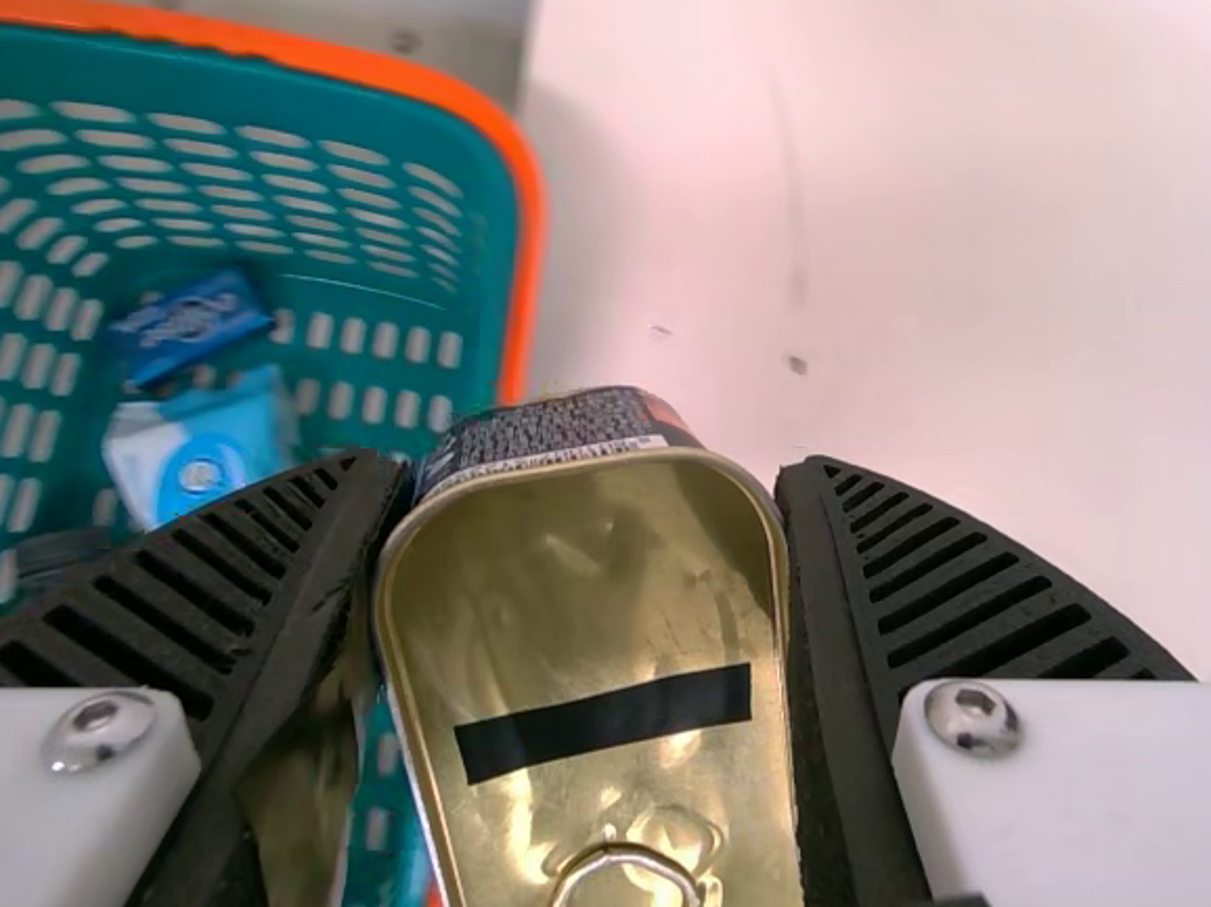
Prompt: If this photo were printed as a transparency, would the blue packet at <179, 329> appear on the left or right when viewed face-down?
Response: right

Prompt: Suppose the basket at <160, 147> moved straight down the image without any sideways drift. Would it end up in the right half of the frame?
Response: no

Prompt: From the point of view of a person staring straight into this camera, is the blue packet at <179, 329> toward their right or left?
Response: right

